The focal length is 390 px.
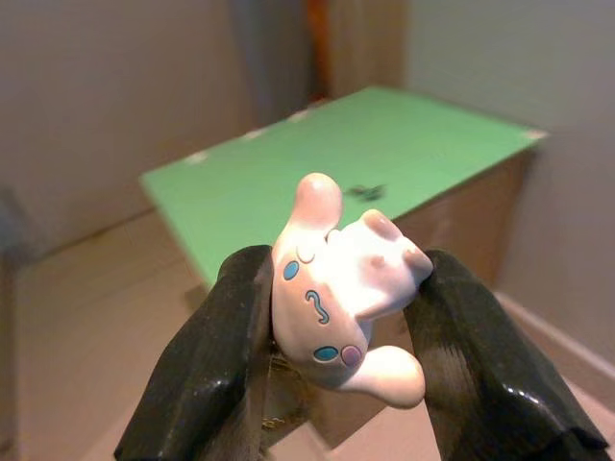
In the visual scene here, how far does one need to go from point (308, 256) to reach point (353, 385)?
0.091 feet

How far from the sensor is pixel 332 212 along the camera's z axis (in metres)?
0.087

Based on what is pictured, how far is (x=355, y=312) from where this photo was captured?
77 mm

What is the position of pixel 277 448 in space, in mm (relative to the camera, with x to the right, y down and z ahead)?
(-64, 427, 765)

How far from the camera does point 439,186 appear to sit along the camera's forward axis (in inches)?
21.24

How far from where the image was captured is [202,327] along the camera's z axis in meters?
0.064

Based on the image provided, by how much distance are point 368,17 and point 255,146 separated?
482 mm

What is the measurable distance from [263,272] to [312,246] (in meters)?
0.011

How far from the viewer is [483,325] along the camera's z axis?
0.214ft

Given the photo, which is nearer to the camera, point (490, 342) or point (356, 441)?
point (490, 342)

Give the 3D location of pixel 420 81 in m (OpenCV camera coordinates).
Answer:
(0.227, -0.309, 0.802)

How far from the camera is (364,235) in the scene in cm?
8.2

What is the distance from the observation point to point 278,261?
8.4 centimetres

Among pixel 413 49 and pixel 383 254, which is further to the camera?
pixel 413 49

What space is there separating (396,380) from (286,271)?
32 millimetres

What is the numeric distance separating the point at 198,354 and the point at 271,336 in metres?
0.026

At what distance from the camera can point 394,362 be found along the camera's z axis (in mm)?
82

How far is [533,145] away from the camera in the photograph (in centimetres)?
60.7

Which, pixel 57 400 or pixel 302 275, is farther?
pixel 57 400

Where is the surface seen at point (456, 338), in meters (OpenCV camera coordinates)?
(0.025, 0.019, 0.067)

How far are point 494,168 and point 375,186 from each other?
0.180 metres
